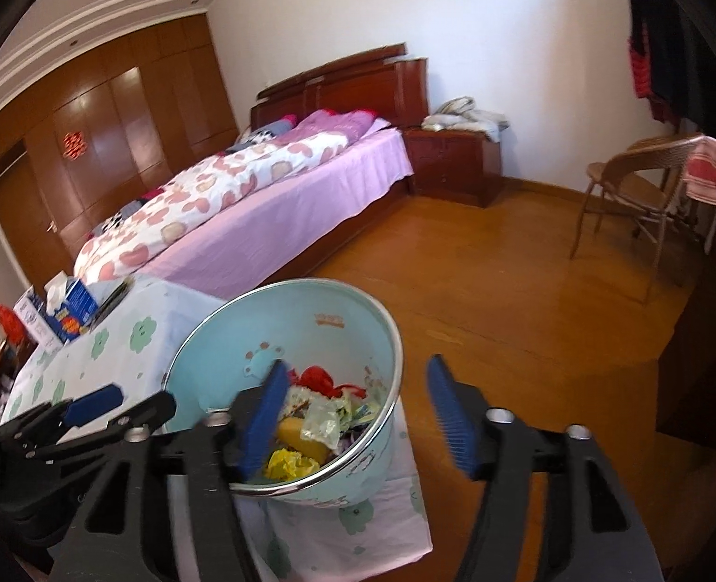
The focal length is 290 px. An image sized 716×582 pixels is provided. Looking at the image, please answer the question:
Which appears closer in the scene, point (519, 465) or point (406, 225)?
point (519, 465)

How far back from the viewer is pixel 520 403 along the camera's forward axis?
67.7 cm

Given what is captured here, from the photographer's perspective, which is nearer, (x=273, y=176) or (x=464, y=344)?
(x=464, y=344)

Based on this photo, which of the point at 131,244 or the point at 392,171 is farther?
the point at 392,171

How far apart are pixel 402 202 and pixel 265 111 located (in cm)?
186.5

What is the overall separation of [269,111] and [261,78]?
0.57 metres

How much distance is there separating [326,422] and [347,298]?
121mm

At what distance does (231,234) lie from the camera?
1.02 meters

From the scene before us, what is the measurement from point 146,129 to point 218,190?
264.1cm

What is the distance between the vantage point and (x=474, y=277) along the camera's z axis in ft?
3.70

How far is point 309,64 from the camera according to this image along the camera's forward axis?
78.37 inches

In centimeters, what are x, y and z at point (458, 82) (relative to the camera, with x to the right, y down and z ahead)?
(66.5, -137.1, 144.8)

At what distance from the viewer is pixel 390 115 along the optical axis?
5.382 feet

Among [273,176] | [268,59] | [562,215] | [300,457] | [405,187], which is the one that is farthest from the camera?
[268,59]

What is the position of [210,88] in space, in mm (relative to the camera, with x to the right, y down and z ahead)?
(-1887, -2595, 2650)

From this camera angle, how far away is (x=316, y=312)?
1.042 ft

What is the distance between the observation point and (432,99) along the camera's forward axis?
1642 millimetres

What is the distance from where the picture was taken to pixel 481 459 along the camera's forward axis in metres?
0.06

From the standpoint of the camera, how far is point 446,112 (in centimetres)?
147.5

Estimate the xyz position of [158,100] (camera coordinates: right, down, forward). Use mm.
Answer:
(-2341, -2240, 2206)

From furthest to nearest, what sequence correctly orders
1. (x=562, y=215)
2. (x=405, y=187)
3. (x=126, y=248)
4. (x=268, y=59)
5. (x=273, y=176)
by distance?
(x=268, y=59)
(x=405, y=187)
(x=562, y=215)
(x=273, y=176)
(x=126, y=248)

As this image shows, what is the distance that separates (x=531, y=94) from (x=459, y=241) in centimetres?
110.9

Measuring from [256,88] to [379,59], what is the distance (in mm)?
1803
